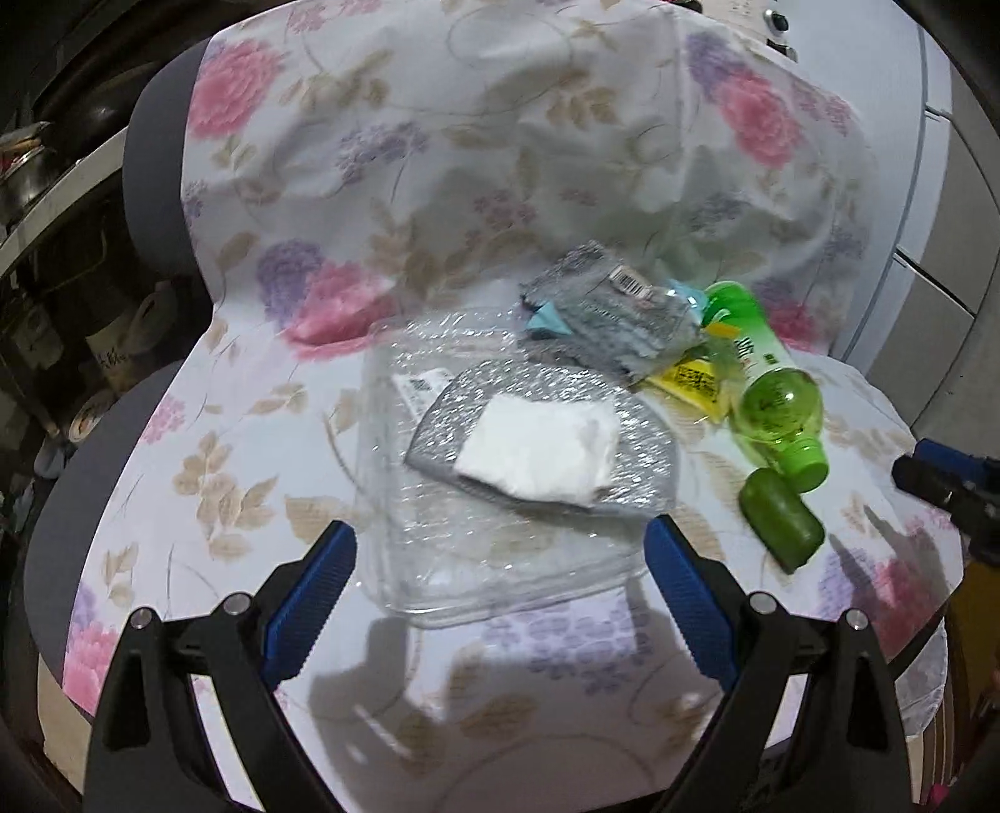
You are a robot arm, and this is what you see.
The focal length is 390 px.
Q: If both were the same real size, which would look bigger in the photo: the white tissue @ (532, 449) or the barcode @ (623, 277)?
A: the white tissue
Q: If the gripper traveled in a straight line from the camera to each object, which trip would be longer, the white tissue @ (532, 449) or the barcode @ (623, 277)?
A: the barcode
